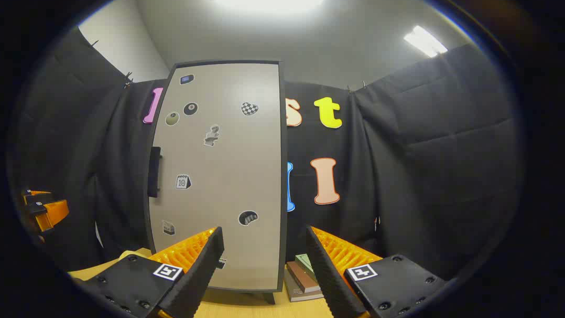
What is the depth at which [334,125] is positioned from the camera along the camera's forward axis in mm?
1030

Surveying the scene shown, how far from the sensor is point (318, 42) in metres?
1.59

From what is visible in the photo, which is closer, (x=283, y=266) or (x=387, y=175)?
(x=283, y=266)

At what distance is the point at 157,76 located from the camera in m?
1.49

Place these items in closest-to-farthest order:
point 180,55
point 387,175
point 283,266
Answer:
point 283,266 → point 387,175 → point 180,55

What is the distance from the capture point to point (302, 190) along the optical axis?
36.24 inches

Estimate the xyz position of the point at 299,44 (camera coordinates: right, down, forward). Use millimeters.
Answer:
(259, -1632, 1658)

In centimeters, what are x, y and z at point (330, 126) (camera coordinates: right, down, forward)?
(31.4, -23.6, 102.5)

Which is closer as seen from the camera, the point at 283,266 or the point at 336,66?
the point at 283,266

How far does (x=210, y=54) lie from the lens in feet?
5.55

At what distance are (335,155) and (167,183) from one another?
0.89m

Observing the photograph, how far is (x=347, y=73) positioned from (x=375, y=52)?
63.8cm

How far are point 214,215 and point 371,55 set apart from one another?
261.5 cm

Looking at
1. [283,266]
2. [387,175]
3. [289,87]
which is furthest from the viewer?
[289,87]

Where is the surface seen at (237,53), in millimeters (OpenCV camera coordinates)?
(-558, -1599, 1765)

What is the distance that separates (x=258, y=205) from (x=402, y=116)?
854 mm

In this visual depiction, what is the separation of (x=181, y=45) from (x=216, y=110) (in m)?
2.11

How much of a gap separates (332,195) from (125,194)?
1197 millimetres

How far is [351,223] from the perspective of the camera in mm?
800

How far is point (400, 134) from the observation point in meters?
0.69

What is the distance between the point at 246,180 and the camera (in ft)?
1.28

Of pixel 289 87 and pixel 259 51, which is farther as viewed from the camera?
pixel 259 51

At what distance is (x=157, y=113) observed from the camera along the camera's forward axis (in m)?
0.38
